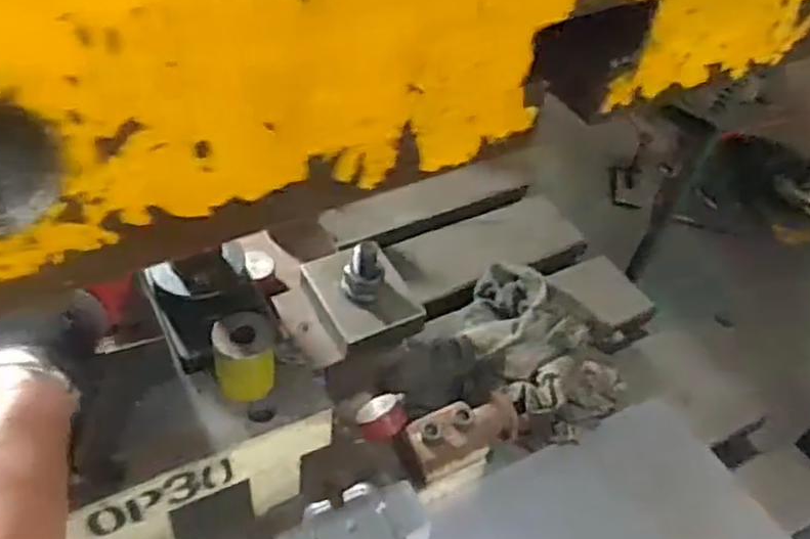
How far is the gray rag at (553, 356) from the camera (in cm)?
69.5
